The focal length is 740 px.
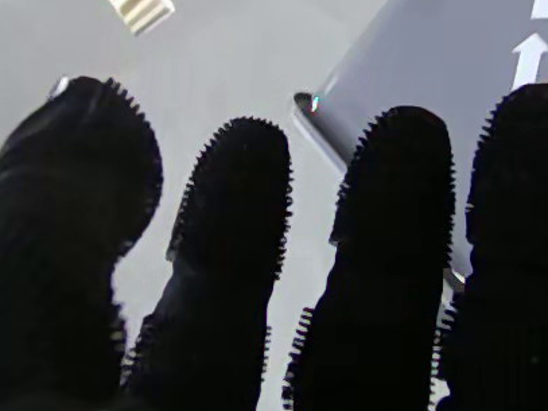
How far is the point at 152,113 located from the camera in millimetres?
803

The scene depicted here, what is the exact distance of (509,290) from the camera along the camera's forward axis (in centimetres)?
10.9

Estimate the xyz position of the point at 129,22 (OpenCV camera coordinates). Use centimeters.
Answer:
(-16.7, -21.4, 84.4)

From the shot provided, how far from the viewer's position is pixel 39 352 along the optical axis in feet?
0.223

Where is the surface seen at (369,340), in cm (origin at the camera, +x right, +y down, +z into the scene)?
(1.5, 2.0, 11.6)

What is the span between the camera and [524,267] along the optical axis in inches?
4.35

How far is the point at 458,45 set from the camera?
0.935 feet

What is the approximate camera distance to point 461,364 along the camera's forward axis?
10.8cm

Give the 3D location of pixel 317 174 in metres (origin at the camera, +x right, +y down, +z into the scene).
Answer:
(0.036, -0.027, 0.605)

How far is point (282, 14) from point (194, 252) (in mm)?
608

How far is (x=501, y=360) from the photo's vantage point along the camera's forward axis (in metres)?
0.105

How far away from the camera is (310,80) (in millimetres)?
658

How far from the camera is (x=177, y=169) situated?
760 mm
